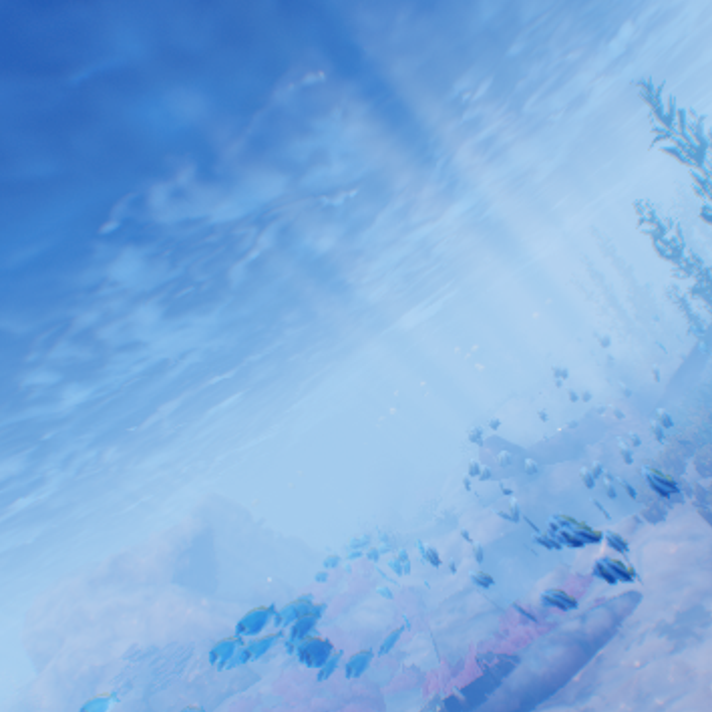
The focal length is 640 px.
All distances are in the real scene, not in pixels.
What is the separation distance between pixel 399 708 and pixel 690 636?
24.1 ft

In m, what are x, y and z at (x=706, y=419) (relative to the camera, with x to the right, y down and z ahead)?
(9.89, 1.81, 17.03)

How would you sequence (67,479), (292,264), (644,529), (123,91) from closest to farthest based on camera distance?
(123,91) < (644,529) < (292,264) < (67,479)

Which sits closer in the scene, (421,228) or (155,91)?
(155,91)

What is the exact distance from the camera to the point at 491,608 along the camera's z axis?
16.5m

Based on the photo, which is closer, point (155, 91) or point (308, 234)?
point (155, 91)

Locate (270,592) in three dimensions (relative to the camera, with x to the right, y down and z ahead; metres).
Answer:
(-3.84, 11.06, 29.20)

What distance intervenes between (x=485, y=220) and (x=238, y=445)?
26.1 meters

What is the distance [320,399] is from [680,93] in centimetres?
3488

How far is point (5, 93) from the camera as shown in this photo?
10121mm

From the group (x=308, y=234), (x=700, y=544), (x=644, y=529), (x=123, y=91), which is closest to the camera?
(x=123, y=91)

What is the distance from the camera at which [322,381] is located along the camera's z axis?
49.1 m

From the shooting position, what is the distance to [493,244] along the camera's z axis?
4410cm

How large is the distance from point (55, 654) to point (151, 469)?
37.1 feet

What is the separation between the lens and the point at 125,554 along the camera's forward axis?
3061 cm

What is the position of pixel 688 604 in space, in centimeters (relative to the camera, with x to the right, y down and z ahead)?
(622, 464, 1094)

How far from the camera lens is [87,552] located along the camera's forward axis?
163 ft

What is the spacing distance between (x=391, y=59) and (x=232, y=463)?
1823 inches

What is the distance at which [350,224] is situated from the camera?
2339cm

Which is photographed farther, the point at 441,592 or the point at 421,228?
the point at 421,228

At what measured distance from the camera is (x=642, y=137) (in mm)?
44280

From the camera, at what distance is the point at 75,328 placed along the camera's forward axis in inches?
688

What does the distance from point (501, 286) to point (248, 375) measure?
42.4 meters
